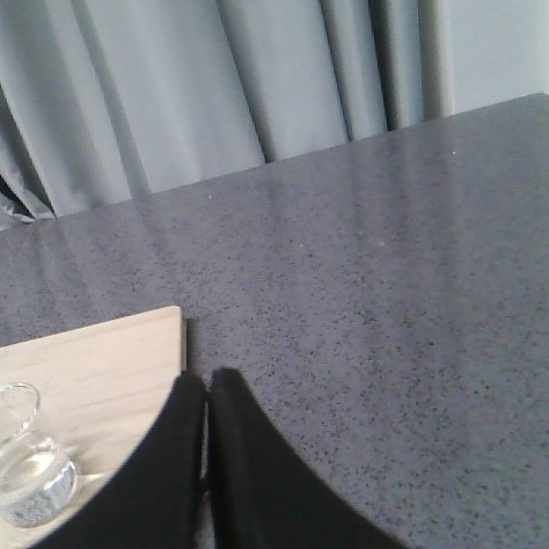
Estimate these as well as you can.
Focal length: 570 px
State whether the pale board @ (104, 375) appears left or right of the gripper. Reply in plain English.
Should be left.
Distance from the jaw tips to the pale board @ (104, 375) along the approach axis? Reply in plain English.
Still 24.8 cm.
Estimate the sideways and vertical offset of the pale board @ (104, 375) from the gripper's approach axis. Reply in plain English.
Move 7.3 cm left and 14.7 cm down.
